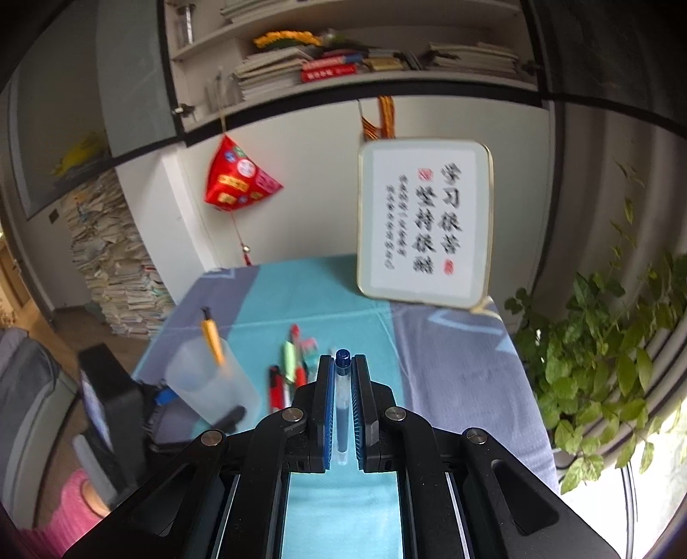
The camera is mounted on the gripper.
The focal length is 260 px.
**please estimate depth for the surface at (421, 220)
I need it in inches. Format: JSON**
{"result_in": 13.6}

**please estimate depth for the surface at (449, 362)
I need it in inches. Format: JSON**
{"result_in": 11.3}

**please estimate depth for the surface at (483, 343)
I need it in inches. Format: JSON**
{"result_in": 11.7}

